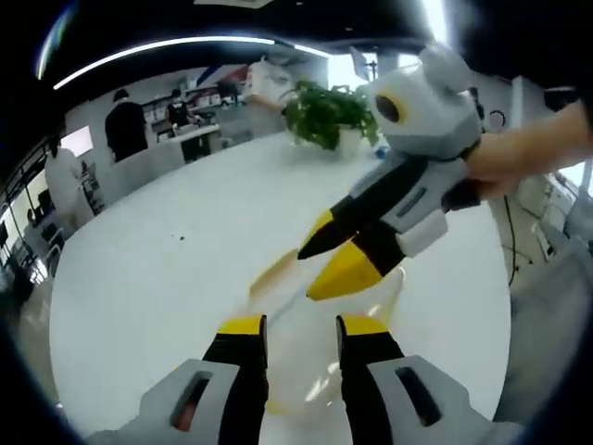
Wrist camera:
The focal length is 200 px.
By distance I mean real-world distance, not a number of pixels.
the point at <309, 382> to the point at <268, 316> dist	9.4 centimetres
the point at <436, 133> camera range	8.4 centimetres
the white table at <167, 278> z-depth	26.1 centimetres
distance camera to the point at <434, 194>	9.4 centimetres
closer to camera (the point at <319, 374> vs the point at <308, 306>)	the point at <319, 374>
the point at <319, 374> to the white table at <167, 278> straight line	27.1 centimetres
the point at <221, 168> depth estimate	69.7 centimetres
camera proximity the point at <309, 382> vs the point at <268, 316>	the point at <309, 382>
